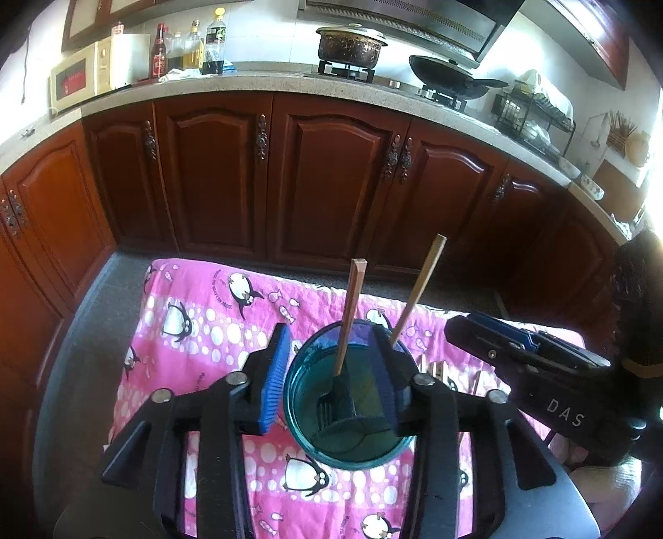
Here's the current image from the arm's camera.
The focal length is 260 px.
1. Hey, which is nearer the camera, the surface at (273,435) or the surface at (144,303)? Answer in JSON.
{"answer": "surface at (273,435)"}
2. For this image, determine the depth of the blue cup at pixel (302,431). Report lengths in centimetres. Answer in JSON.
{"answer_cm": 17.4}
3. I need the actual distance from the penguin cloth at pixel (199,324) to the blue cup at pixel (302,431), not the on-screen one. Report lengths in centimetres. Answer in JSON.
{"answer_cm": 20.2}
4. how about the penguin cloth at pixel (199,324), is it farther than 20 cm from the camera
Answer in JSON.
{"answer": true}
